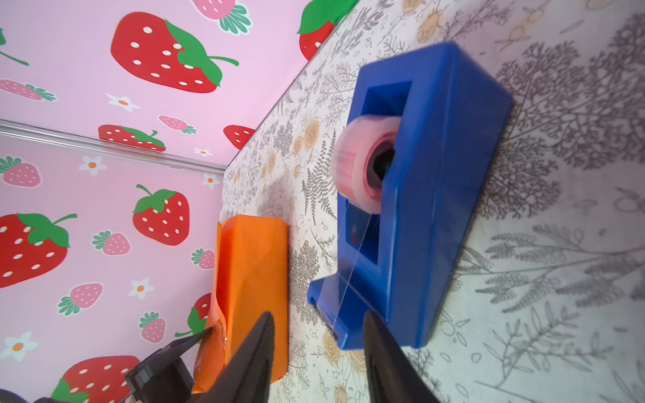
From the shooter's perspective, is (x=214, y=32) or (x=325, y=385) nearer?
(x=325, y=385)

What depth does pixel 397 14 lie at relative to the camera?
0.214m

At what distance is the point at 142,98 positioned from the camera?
52.2cm

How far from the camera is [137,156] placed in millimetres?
768

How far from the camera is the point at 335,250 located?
0.243 m

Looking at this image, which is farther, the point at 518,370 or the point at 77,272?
the point at 77,272

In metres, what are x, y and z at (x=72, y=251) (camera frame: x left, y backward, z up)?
(0.721, -0.660, -0.149)

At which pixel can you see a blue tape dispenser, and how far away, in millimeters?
[429,209], 112 millimeters

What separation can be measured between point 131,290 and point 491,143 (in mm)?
961

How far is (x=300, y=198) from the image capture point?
32.6 centimetres

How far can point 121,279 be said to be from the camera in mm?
709

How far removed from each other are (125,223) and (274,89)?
2.176 feet

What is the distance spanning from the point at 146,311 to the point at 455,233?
0.935 meters

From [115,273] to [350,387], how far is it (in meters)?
0.833

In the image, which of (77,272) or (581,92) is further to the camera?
(77,272)

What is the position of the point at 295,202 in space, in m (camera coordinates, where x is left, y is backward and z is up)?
(0.034, -0.335, -0.006)

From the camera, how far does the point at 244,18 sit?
33.6 cm

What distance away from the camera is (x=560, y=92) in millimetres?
110
